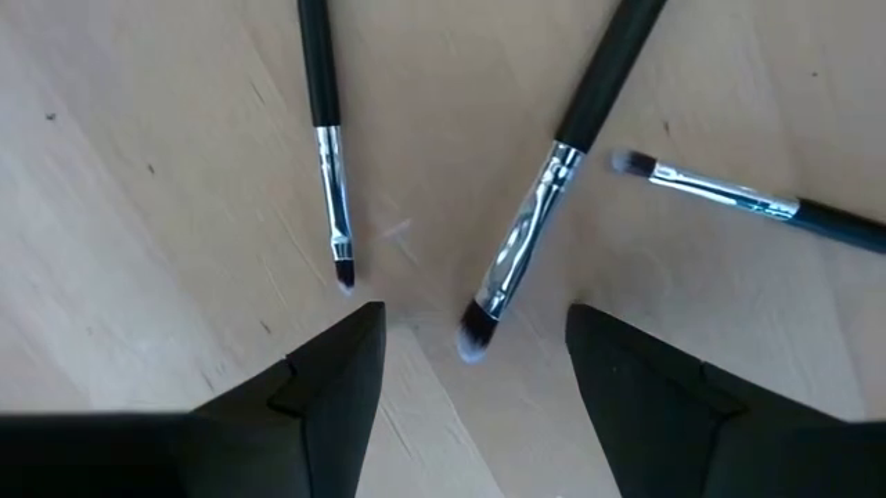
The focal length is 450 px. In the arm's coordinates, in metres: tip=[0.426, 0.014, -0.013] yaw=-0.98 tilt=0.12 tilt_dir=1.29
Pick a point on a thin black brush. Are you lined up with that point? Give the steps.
Thin black brush: at (631, 22)
Going straight down, the gripper lands at: (484, 323)
Gap right in the image ≈ 0.025 m
Gap up in the image ≈ 0.065 m
Image right, in the arm's axes = (cos(yaw), sin(yaw)) = (cos(-0.98), sin(-0.98)) = (0.557, -0.830)
Image up, in the arm's axes = (-sin(yaw), cos(yaw)) = (0.830, 0.557)
Move = gap right · image right + gap up · image up = 0.025 · (0.557, -0.830) + 0.065 · (0.830, 0.557) = (0.068, 0.015) m
Goal = tip + move = (0.426, 0.014) + (0.068, 0.015) = (0.494, 0.029) m
Distance to move = √(0.068² + 0.015²) = 0.070 m
Lined up (within 0.02 m)? 0.070 ≥ 0.02, so no
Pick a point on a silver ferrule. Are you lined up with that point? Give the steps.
Silver ferrule: at (508, 267)
Going straight down, the gripper lands at: (484, 323)
Gap right in the image ≈ 0.005 m
Gap up in the image ≈ 0.016 m
Image right, in the arm's axes = (cos(yaw), sin(yaw)) = (cos(-0.98), sin(-0.98)) = (0.557, -0.830)
Image up, in the arm's axes = (-sin(yaw), cos(yaw)) = (0.830, 0.557)
Move = gap right · image right + gap up · image up = 0.005 · (0.557, -0.830) + 0.016 · (0.830, 0.557) = (0.016, 0.005) m
Goal = tip + move = (0.426, 0.014) + (0.016, 0.005) = (0.442, 0.019) m
Distance to move = √(0.016² + 0.005²) = 0.017 m
Lined up (within 0.02 m)? 0.017 < 0.02, so yes
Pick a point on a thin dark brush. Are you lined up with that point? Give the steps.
Thin dark brush: at (631, 163)
Going straight down, the gripper lands at: (484, 323)
Gap right in the image ≈ 0.030 m
Gap up in the image ≈ 0.039 m
Image right, in the arm's axes = (cos(yaw), sin(yaw)) = (cos(-0.98), sin(-0.98)) = (0.557, -0.830)
Image up, in the arm's axes = (-sin(yaw), cos(yaw)) = (0.830, 0.557)
Move = gap right · image right + gap up · image up = 0.030 · (0.557, -0.830) + 0.039 · (0.830, 0.557) = (0.049, -0.003) m
Goal = tip + move = (0.426, 0.014) + (0.049, -0.003) = (0.475, 0.011) m
Distance to move = √(0.049² + (-0.003)²) = 0.049 m
Lined up (within 0.02 m)? 0.049 ≥ 0.02, so no
